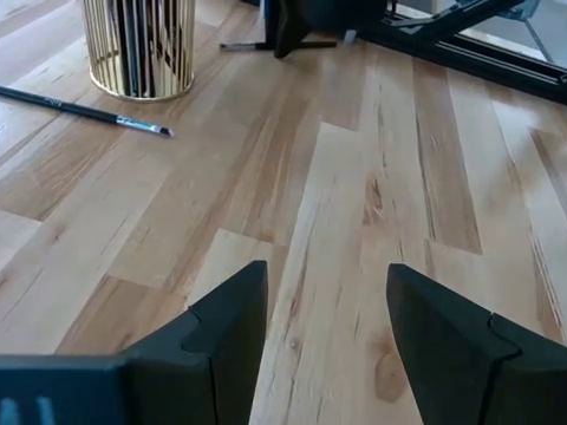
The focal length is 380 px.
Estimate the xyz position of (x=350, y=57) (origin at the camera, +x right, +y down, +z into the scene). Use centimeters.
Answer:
(7.6, -17.6, 43.2)

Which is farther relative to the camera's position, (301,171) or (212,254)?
(301,171)

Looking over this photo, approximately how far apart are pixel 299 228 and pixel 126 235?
102 mm

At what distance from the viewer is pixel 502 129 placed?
15.58 inches

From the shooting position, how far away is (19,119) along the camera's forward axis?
0.260m

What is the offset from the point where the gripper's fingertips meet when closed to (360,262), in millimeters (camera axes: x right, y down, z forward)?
(33, 11, 127)

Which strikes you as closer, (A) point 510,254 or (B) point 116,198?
(B) point 116,198

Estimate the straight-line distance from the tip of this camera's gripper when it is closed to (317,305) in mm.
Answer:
106

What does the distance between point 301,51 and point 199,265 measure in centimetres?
29.5

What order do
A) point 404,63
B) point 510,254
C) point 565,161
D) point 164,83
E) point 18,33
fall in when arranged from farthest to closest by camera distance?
point 404,63 > point 565,161 > point 18,33 > point 164,83 > point 510,254

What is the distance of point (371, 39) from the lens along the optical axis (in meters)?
0.471

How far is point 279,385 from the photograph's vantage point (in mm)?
178

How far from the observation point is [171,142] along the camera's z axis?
0.905ft

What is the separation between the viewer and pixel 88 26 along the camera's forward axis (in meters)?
0.277

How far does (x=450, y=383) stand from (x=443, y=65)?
488 millimetres

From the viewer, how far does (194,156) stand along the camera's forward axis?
0.271 meters

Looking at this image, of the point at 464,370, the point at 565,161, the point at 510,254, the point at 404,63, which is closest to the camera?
the point at 464,370

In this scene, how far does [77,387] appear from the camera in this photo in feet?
0.115

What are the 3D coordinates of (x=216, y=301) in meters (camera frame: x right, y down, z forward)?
(-0.013, 0.018, 0.078)

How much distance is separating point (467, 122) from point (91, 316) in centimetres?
37.7

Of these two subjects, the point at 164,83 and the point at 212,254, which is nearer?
the point at 212,254

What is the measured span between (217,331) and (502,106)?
474 mm

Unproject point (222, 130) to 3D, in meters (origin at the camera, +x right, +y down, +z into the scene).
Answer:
(-0.046, -0.063, 0.297)

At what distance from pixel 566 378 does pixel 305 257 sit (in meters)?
0.187

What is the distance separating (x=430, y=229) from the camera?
26.9 cm

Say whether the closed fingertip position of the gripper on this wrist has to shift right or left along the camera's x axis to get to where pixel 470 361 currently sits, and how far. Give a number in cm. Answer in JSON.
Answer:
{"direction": "right", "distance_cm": 1.8}

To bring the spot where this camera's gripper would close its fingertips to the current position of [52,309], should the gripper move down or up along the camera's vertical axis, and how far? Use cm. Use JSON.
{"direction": "down", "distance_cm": 2.5}
